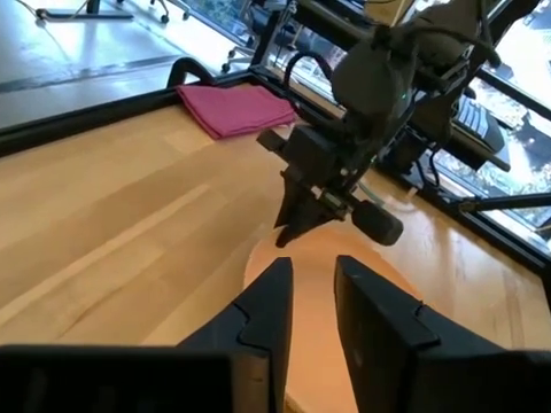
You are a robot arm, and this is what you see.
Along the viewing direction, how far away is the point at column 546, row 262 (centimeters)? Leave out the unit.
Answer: 72.5
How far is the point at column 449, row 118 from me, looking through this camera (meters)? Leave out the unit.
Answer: 0.669
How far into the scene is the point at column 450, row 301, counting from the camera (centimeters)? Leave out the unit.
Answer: 53.2
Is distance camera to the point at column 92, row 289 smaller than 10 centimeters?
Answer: Nope
